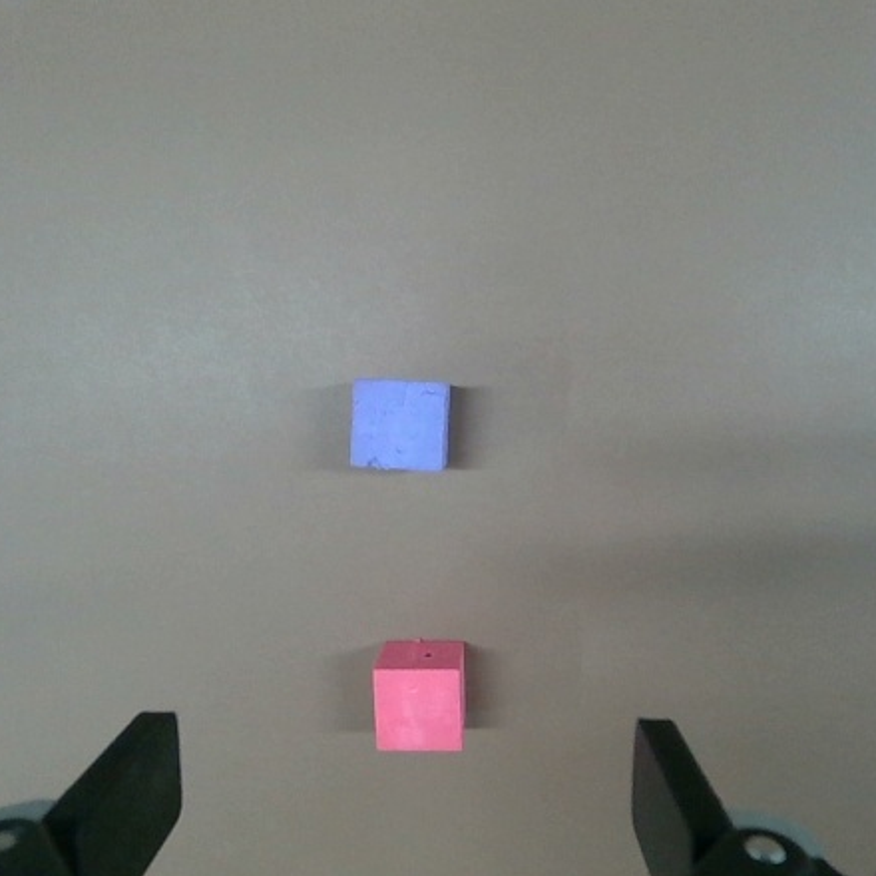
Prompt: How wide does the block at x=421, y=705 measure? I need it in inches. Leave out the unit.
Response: 2.4

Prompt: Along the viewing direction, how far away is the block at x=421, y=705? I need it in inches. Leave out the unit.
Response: 20.9

